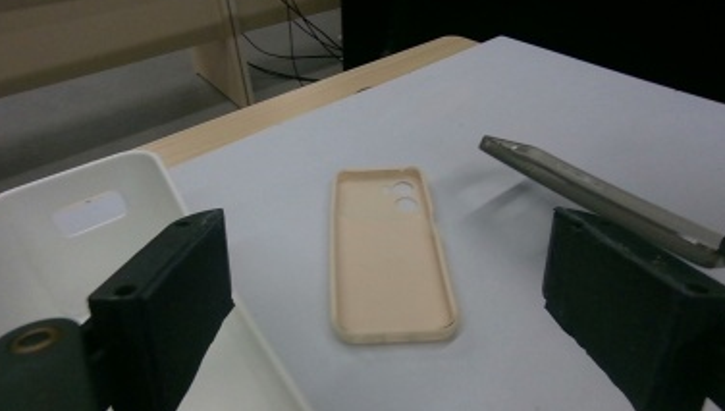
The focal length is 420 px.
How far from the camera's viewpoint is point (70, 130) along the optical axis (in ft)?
5.814

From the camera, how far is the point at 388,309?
11.16 inches

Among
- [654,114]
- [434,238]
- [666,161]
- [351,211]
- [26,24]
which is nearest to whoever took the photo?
[434,238]

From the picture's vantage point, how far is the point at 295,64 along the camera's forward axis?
6.872ft

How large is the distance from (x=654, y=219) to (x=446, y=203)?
5.84 inches

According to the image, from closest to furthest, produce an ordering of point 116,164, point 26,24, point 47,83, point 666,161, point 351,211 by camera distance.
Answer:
point 116,164, point 351,211, point 666,161, point 26,24, point 47,83

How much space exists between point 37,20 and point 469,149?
1463mm

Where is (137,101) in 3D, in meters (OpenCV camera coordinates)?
(-1.058, -0.491, 1.938)

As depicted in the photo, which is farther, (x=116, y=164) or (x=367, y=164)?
(x=367, y=164)

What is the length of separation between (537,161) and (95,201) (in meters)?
0.378

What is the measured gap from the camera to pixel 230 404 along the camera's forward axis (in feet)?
0.767

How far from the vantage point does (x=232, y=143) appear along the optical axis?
0.434m

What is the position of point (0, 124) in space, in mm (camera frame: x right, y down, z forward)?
(-1619, -363, 1824)

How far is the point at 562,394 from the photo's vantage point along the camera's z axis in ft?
0.787

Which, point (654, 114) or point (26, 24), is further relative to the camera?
point (26, 24)

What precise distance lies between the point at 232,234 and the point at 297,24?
178.1cm

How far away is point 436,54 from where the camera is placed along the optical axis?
2.113 ft

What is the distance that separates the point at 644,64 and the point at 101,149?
1841 millimetres

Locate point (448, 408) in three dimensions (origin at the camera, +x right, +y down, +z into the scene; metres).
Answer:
(0.048, 0.113, 0.235)

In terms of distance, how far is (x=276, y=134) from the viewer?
44.8 centimetres

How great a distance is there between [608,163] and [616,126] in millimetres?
70

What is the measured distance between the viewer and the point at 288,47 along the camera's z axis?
2.198 meters

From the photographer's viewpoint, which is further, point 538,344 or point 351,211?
point 351,211
